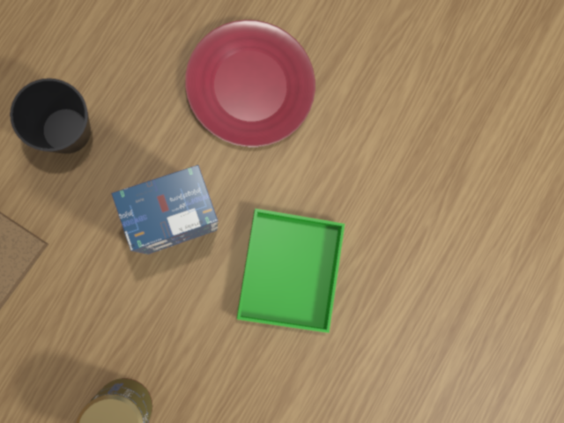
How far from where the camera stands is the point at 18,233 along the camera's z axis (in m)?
0.75

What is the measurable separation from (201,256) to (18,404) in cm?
29.4

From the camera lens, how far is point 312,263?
2.644 ft

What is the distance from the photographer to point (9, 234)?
747mm

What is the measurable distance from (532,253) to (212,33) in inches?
21.77

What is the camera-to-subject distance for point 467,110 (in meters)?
0.86

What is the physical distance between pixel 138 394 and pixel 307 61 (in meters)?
0.49

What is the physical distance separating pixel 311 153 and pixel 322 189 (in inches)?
2.06

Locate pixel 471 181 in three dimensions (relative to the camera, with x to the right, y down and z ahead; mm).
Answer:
(274, -44, 847)

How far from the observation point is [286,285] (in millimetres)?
799

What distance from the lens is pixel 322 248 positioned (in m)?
0.81

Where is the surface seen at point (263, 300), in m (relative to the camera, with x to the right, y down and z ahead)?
(-0.024, 0.121, 0.794)

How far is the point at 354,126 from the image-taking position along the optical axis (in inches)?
32.86

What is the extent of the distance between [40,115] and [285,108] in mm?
323

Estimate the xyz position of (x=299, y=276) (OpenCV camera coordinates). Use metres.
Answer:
(0.024, 0.089, 0.802)

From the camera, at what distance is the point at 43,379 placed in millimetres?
755

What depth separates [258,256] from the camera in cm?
79.9
